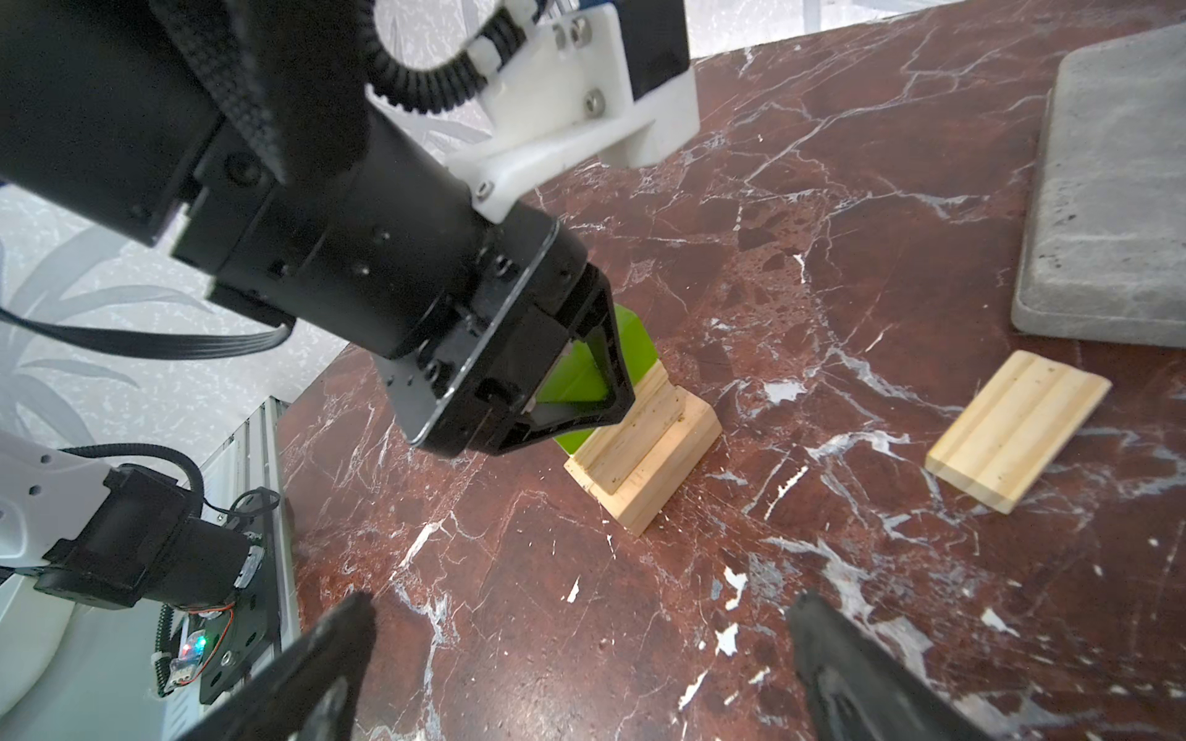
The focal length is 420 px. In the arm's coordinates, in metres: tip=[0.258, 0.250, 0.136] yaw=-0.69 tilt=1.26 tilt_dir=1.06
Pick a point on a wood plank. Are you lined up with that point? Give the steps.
Wood plank: pixel (990, 456)
Where the gripper would land if lowered vertically: (719, 690)
Error right in the image ≈ 0.127 m
Error up in the image ≈ 0.060 m
Image right, in the arm's axes = (cos(yaw), sin(yaw)) = (cos(-0.69), sin(-0.69)) = (0.771, -0.637)
Image up, in the arm's axes = (-sin(yaw), cos(yaw)) = (0.637, 0.771)
Move = error right * image right + error up * image up = 0.127 * (0.771, -0.637) + 0.060 * (0.637, 0.771) = (0.136, -0.035) m
Goal = tip + move = (0.258, 0.250) + (0.136, -0.035) = (0.394, 0.215) m
Distance to move = sqrt(0.136^2 + (-0.035)^2) = 0.140 m
Lined up (within 0.02 m)? 0.140 >= 0.02, so no
